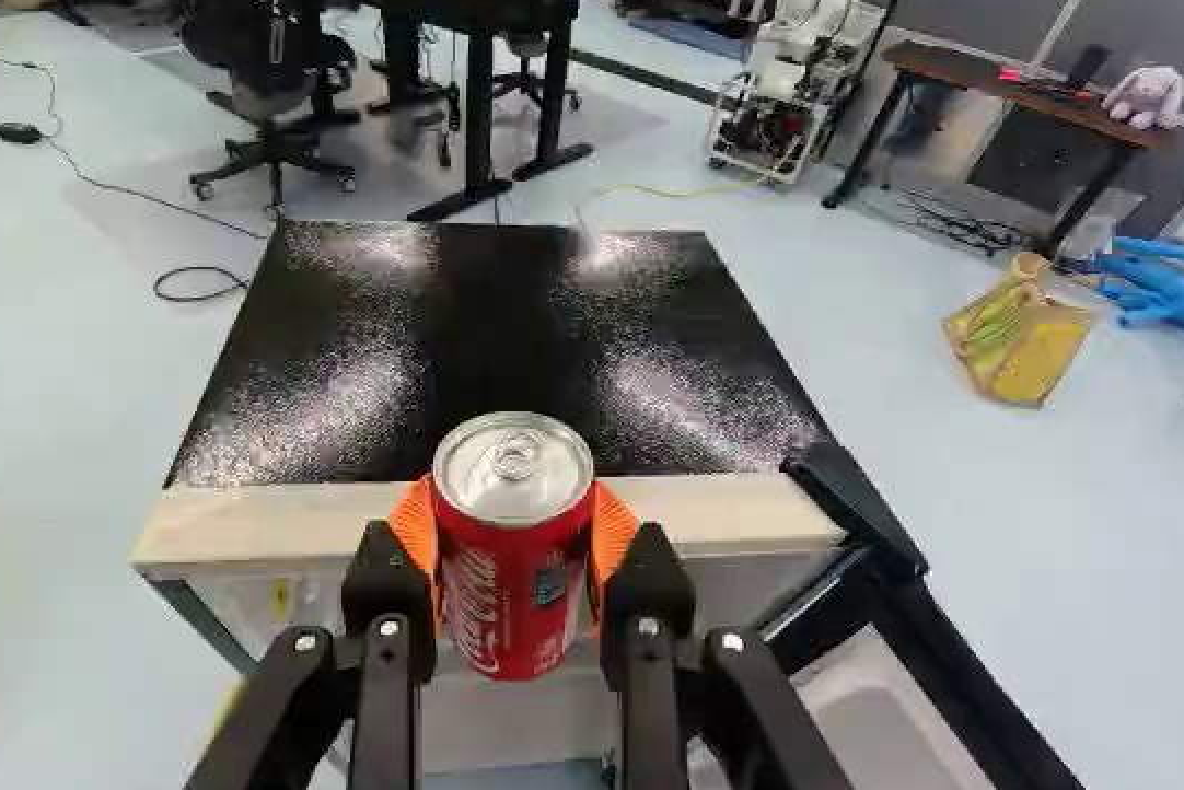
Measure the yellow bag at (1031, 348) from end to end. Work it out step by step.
Physical span ≈ 40.1 cm
Edge pixels: (982, 293), (1060, 379)
Apparent span = √((1060 - 982)² + (379 - 293)²) = 116 px
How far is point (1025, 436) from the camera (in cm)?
159.3
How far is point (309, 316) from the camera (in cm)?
44.8
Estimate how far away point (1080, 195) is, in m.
2.139
